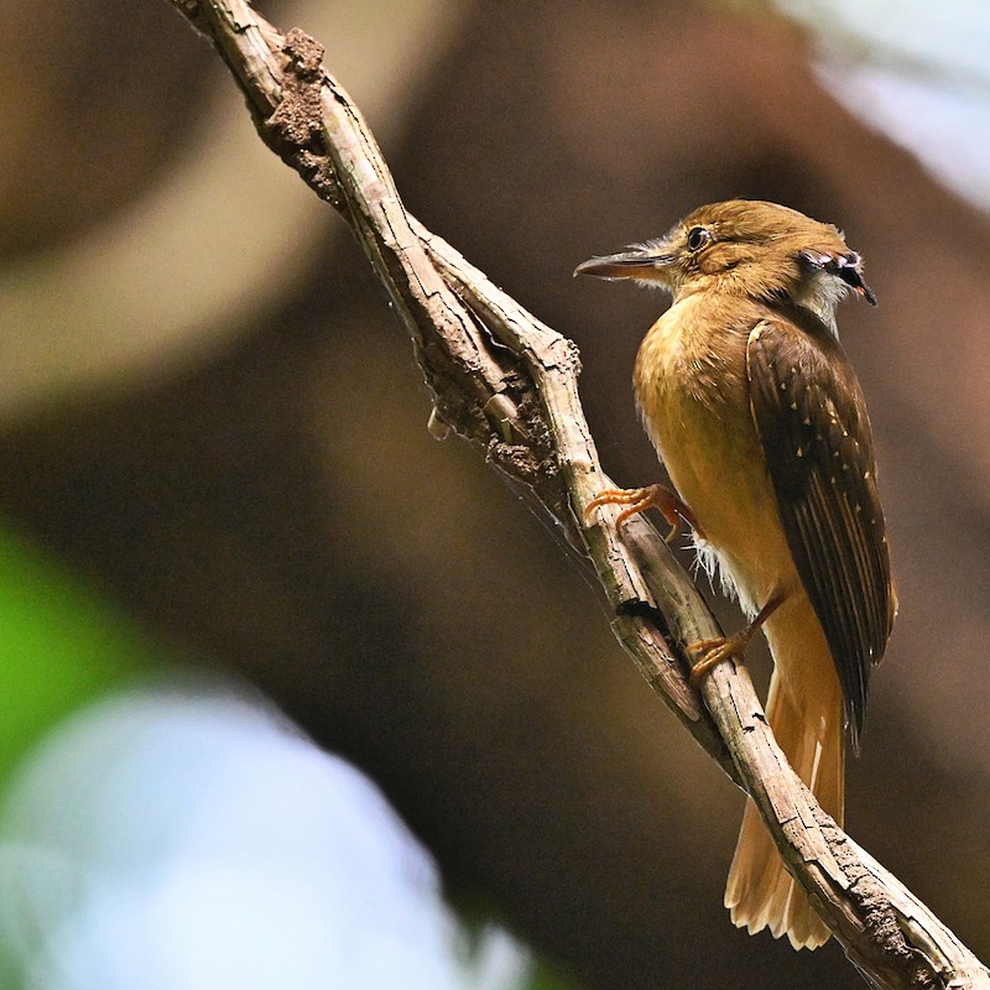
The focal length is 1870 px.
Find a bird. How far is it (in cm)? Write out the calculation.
Position in the image: (771, 490)
Endpoints: (735, 199), (824, 942)
Apparent size = sqrt((824 - 735)^2 + (942 - 199)^2) = 748 px
Actual size ≈ 14.3 cm
Depth = focal length * actual size / apparent size = 1870 * 14.3 / 748 = 35.8 cm
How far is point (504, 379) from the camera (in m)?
0.30
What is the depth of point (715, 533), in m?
0.36
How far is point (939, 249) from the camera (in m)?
0.44
